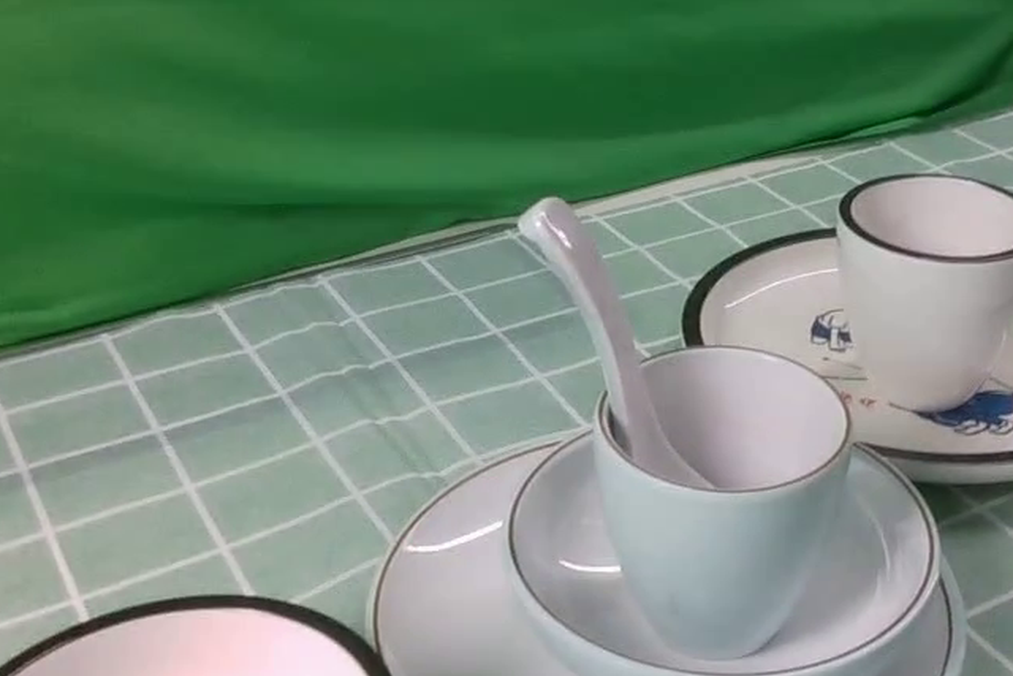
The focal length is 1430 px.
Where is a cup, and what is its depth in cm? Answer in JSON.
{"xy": [942, 235], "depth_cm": 55.7}
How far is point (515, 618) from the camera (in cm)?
44.2
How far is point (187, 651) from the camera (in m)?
0.38
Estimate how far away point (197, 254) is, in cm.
63.4
